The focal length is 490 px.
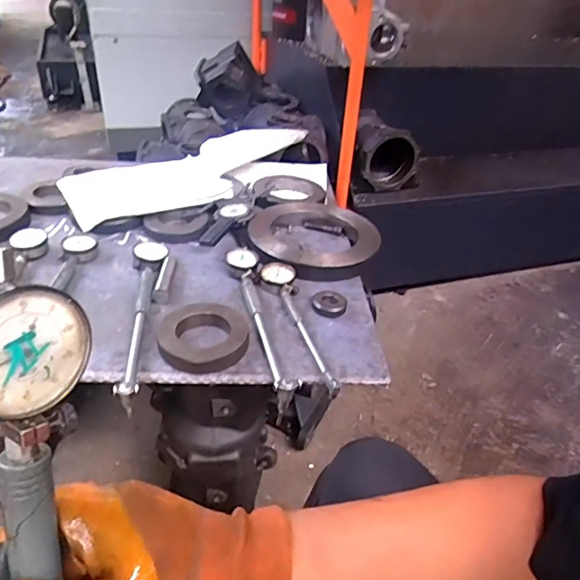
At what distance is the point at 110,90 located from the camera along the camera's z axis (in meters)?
2.009

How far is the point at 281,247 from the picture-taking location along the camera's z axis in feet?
2.737

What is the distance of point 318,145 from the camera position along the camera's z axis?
134.2 centimetres

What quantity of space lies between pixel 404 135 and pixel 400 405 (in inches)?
28.83

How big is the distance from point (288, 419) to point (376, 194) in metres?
0.700

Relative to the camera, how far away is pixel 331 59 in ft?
4.872

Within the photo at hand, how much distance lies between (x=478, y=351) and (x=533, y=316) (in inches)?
11.58

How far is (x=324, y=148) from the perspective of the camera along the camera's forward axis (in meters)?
1.349

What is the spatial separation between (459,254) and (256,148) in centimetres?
90.3

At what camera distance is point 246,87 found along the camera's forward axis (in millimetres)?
1489

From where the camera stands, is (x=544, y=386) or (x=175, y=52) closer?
(x=544, y=386)

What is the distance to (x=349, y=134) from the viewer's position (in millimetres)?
1355

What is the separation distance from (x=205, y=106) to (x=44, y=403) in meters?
1.527

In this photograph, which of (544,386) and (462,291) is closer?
(544,386)

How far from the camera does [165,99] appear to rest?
207.5 cm

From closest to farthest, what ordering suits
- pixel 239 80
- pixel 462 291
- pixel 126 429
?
1. pixel 126 429
2. pixel 239 80
3. pixel 462 291

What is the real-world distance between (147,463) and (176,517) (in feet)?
2.963

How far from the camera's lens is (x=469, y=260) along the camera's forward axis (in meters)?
1.761

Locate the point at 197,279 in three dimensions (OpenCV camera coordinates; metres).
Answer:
(-0.150, -0.017, 0.799)

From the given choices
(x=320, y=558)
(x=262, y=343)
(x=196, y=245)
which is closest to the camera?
(x=320, y=558)

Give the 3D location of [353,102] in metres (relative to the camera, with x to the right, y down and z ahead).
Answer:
(0.165, -0.488, 1.281)

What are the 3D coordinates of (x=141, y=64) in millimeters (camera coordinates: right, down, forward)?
(-597, -906, 1976)
